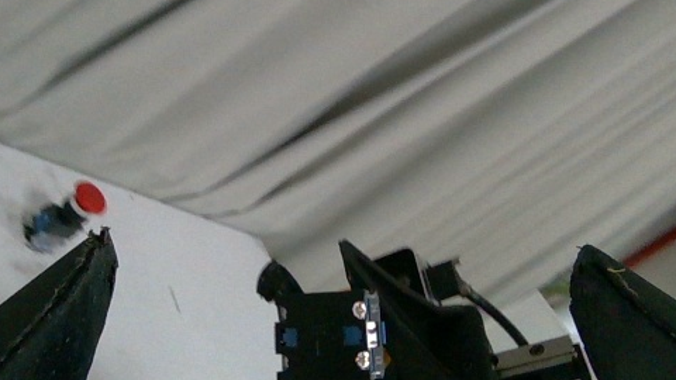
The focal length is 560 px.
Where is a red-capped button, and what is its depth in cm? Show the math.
Pixel: (73, 211)
Endpoints: (28, 243), (100, 191)
Apparent span = √((100 − 28)² + (243 − 191)²) = 89 px
Actual span ≈ 8.2 cm
Distance = focal length × actual span / apparent span = 560 × 8.2 / 89 = 51.6 cm
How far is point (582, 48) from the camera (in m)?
0.959
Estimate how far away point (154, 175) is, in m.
0.755
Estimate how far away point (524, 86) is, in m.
0.985
